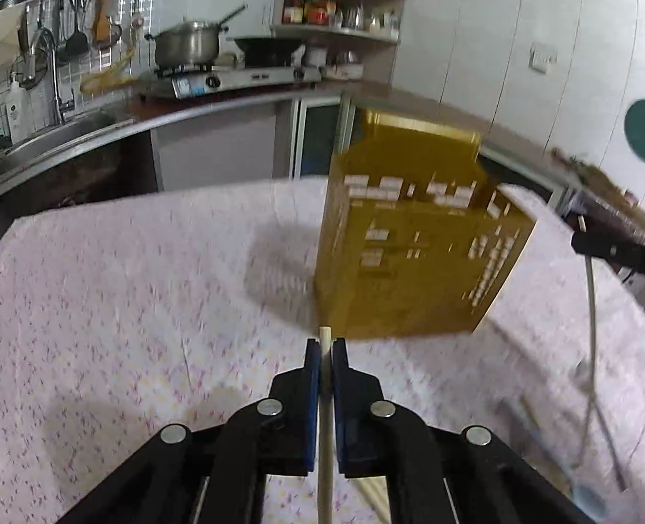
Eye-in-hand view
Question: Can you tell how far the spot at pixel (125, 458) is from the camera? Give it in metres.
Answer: It's roughly 0.144 metres from the lens.

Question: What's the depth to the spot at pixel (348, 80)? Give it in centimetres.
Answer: 158.4 centimetres.

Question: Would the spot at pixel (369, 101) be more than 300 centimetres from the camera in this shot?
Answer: No.

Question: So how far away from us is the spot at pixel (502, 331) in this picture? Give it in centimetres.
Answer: The spot at pixel (502, 331) sits about 27.7 centimetres away.

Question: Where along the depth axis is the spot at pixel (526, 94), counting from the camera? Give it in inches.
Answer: About 46.7 inches from the camera.

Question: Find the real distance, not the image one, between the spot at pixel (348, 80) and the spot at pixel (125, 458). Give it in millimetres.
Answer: Roughly 1894 millimetres.

